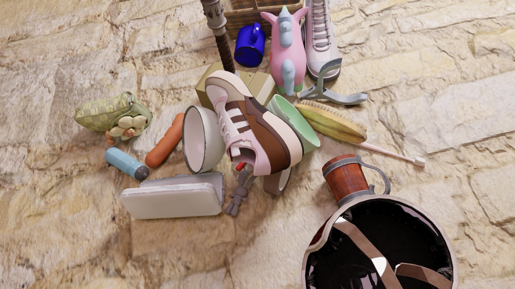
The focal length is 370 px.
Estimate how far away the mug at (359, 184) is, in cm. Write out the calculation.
Opposite edges: (329, 186), (383, 171)
Actual size parallel to the image plane ≈ 11.4 cm
Size in the image = √((383 − 329)² + (186 − 171)²) = 56 px
Distance from the camera = focal length × actual size / size in the image = 370 × 11.4 / 56 = 75.3 cm
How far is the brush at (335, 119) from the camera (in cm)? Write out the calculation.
Opposite edges: (294, 106), (367, 138)
Actual size parallel to the image plane ≈ 18.5 cm
Size in the image = √((367 − 294)² + (138 − 106)²) = 80 px
Distance from the camera = focal length × actual size / size in the image = 370 × 18.5 / 80 = 85.6 cm
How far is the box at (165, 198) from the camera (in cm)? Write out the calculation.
Opposite edges: (120, 200), (224, 192)
Actual size parallel to the image plane ≈ 22.4 cm
Size in the image = √((224 − 120)² + (200 − 192)²) = 104 px
Distance from the camera = focal length × actual size / size in the image = 370 × 22.4 / 104 = 79.7 cm
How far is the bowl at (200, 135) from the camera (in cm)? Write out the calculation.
Opposite edges: (194, 105), (203, 172)
Actual size parallel to the image plane ≈ 15.6 cm
Size in the image = √((203 − 194)² + (172 − 105)²) = 68 px
Distance from the camera = focal length × actual size / size in the image = 370 × 15.6 / 68 = 84.9 cm
